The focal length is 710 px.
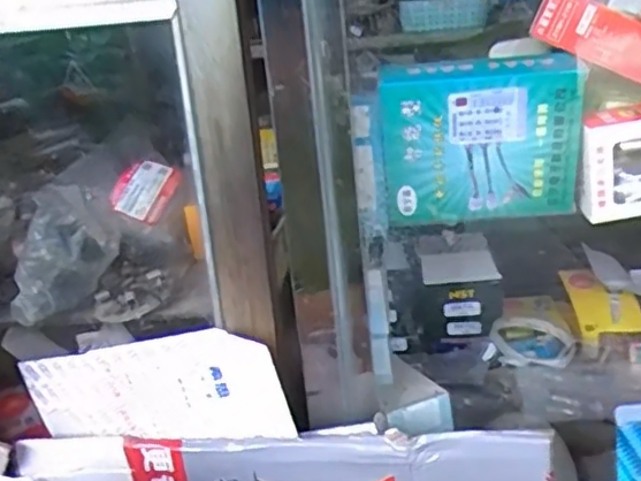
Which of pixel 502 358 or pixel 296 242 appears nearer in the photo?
pixel 296 242

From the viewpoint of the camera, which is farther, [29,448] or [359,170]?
[29,448]

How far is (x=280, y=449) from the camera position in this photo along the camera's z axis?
0.501 metres

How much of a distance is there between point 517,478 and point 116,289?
0.331m

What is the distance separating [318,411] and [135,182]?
0.963ft

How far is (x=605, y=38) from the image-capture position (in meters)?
0.465

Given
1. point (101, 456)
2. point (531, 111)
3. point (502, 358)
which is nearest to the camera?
point (531, 111)

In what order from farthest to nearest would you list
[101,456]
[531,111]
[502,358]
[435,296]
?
[435,296] > [502,358] > [101,456] > [531,111]

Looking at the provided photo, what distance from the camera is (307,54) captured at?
1.521ft

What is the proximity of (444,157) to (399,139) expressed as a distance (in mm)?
35

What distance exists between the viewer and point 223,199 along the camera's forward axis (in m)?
0.494

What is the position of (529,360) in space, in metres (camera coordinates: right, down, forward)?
(0.231, 0.133, 0.769)

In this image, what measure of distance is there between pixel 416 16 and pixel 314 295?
3.808 ft

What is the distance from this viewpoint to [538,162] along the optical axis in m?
0.491

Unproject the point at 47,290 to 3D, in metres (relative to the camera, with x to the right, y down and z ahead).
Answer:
(-0.211, 0.039, 0.556)

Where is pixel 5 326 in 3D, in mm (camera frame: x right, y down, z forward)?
(-255, 69, 584)

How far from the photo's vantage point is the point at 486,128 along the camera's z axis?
482mm

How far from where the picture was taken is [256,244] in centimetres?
49.7

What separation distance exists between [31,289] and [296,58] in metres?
0.266

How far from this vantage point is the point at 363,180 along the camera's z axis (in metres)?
0.496

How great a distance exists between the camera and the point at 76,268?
21.91 inches

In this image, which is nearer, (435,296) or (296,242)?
(296,242)

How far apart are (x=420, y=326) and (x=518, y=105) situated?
47.0 centimetres
